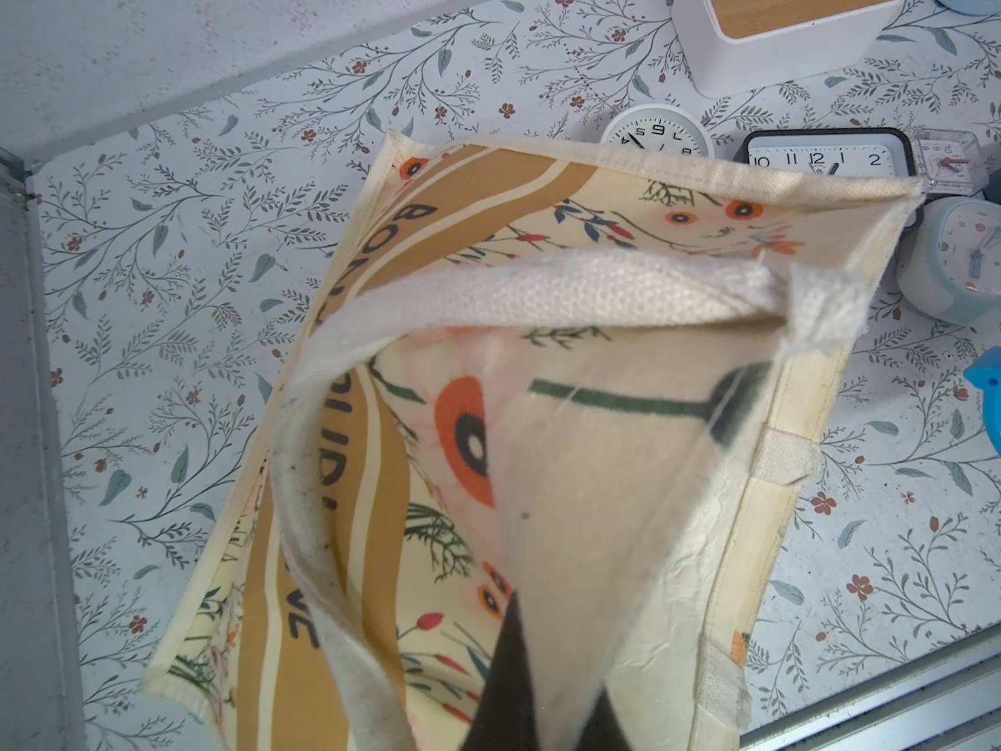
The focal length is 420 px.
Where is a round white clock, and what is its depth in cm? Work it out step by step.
Location: (650, 126)
Opposite edges: (612, 120), (708, 135)
Size in the image = √((708 - 612)² + (135 - 120)²) = 97 px
True size ≈ 8.7 cm
Depth = focal length · true size / size in the image = 420 · 8.7 / 97 = 37.7 cm
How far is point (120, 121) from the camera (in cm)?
45.5
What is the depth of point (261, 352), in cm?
39.7
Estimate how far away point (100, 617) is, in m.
0.357
